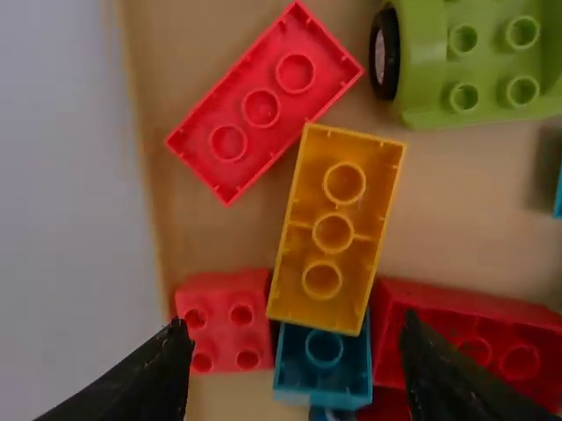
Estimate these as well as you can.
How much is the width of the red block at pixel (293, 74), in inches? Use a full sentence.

The red block at pixel (293, 74) is roughly 1.2 inches across.

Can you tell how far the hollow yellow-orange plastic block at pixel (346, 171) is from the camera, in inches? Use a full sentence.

The range from the camera to the hollow yellow-orange plastic block at pixel (346, 171) is 4.3 inches.

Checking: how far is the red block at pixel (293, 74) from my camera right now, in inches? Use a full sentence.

The range from the camera to the red block at pixel (293, 74) is 4.5 inches.

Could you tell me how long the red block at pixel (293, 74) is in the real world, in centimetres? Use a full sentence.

The object referred to as the red block at pixel (293, 74) is roughly 6.3 centimetres long.

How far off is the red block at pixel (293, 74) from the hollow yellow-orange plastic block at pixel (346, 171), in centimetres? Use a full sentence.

The 3D distance between the hollow yellow-orange plastic block at pixel (346, 171) and the red block at pixel (293, 74) comes to 3.8 centimetres.

